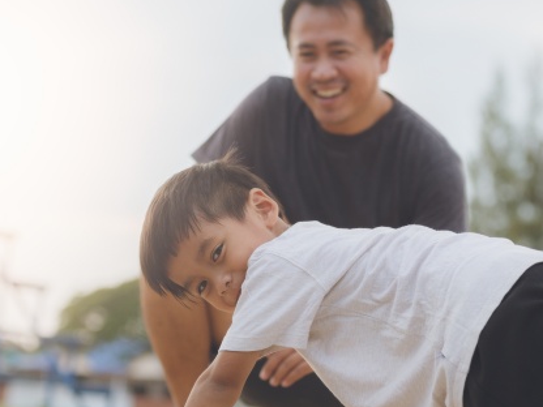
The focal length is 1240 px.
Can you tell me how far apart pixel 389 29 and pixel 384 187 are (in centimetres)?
48

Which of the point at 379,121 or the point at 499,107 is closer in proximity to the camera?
the point at 379,121

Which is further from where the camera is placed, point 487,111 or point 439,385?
point 487,111

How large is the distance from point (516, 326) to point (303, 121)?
1640 millimetres

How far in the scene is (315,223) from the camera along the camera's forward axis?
98.5 inches

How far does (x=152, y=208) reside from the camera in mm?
2466

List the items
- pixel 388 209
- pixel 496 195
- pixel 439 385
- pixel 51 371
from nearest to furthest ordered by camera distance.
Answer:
pixel 439 385, pixel 388 209, pixel 51 371, pixel 496 195

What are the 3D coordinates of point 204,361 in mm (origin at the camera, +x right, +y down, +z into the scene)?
(-183, 431, 3374)

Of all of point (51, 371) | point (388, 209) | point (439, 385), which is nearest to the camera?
point (439, 385)

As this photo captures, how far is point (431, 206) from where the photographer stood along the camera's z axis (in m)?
3.52

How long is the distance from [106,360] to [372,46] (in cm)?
3136

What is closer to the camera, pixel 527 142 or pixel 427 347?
pixel 427 347

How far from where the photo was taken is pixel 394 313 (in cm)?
228

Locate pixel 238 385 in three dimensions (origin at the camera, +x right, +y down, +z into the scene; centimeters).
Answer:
(-6, 34, 235)

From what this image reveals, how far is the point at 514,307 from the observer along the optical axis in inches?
83.7

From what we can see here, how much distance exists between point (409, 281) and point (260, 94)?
4.97 ft

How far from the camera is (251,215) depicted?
2.44 meters

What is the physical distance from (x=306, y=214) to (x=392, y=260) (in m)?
1.23

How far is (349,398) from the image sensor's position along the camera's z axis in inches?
93.1

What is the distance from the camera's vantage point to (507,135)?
79.5 feet

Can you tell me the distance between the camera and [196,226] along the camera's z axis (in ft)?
7.73

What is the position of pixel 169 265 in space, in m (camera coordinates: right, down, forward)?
(-0.20, 0.12, 2.42)

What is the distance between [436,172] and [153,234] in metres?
1.31
